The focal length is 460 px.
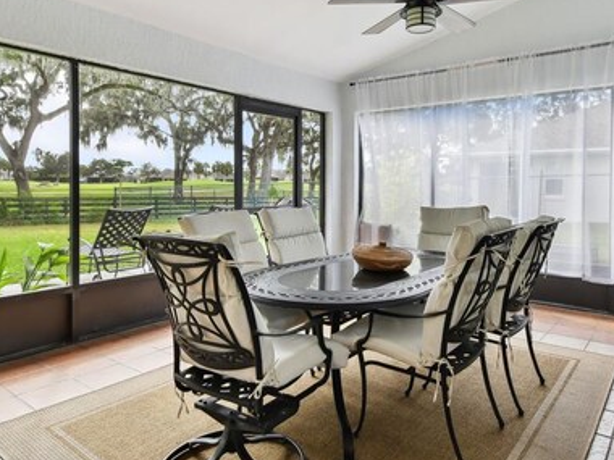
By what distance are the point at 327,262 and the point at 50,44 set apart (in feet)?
7.78

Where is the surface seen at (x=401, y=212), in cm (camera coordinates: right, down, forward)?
(111, -22, 524)

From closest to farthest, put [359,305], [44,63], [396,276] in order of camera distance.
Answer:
[359,305] → [396,276] → [44,63]

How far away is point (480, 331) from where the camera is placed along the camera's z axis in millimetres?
2269

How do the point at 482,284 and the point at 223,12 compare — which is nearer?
the point at 482,284

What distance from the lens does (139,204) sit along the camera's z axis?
12.8ft

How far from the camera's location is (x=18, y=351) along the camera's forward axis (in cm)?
330

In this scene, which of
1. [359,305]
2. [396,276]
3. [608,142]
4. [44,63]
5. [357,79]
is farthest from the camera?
[357,79]

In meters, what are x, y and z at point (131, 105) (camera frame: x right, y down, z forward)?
(-1.43, -1.04, 3.78)

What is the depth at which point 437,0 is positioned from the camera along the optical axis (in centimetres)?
270

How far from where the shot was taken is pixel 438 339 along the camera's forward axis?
189cm

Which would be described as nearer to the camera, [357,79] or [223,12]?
[223,12]

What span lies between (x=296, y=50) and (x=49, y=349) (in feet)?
11.0

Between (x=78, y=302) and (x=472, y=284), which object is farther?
(x=78, y=302)

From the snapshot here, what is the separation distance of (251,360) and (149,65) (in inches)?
113

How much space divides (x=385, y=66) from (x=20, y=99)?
147 inches

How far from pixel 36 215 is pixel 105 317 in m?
0.94

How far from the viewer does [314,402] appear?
258cm

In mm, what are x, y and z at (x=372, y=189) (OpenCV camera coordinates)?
(805, -505, 5458)

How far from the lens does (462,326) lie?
2010 mm

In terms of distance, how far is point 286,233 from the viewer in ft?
10.6

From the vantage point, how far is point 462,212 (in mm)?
3425

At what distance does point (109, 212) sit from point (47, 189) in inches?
17.7
